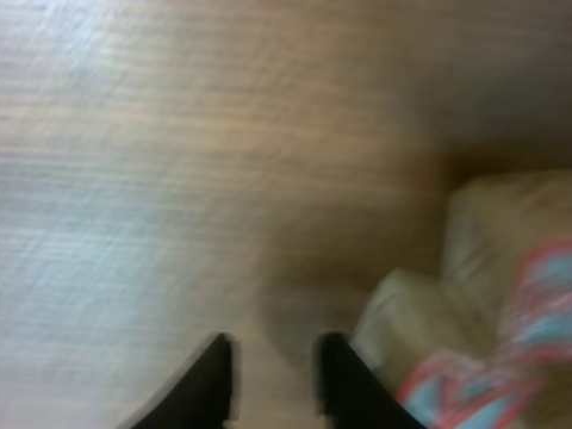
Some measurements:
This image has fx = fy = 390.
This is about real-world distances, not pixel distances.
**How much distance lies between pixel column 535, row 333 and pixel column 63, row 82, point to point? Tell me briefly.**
Straight line: 11.6 cm.

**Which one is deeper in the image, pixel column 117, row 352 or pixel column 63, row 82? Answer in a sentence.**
Pixel column 117, row 352 is the farther one.

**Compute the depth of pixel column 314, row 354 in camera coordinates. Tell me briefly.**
Roughly 12.2 cm.

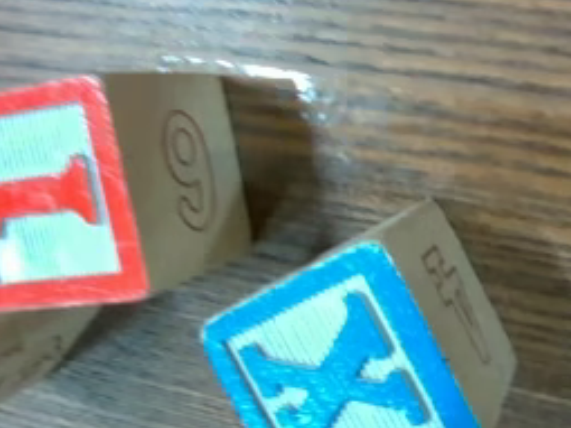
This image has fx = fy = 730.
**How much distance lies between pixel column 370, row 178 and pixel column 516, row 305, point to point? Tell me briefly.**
Straight line: 3.1 cm.

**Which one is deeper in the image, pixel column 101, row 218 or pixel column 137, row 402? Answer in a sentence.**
Pixel column 137, row 402 is the farther one.

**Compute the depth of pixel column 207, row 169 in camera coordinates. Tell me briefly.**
Roughly 11.6 cm.

